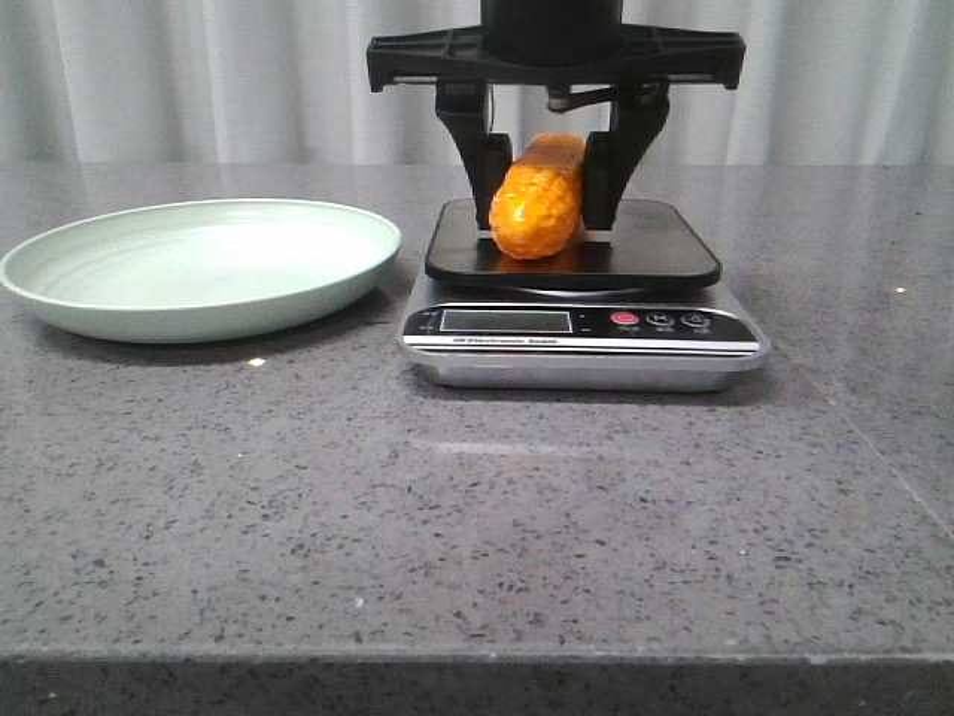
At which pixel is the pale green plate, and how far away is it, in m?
(122, 276), 0.425 m
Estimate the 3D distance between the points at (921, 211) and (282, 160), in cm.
72.0
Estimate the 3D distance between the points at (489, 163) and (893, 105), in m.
0.587
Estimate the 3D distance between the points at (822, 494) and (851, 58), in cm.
71.3
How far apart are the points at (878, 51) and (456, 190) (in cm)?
44.7
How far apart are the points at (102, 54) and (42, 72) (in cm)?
13.4
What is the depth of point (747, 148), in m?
0.756
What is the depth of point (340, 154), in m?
0.820
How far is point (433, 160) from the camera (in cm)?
83.7
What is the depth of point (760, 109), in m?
0.740
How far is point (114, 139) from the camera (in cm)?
76.3
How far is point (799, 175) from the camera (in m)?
0.831
